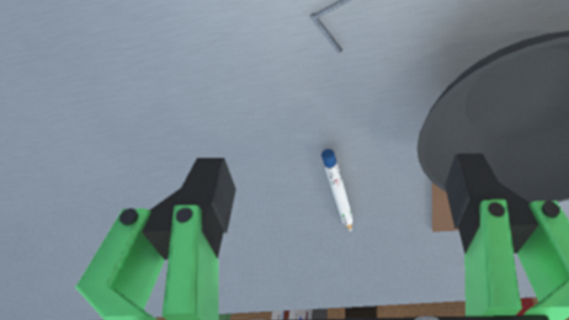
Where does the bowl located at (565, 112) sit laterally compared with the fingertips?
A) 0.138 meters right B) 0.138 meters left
A)
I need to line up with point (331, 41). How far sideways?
0.003 meters left
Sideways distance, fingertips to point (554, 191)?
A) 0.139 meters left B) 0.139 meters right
B)
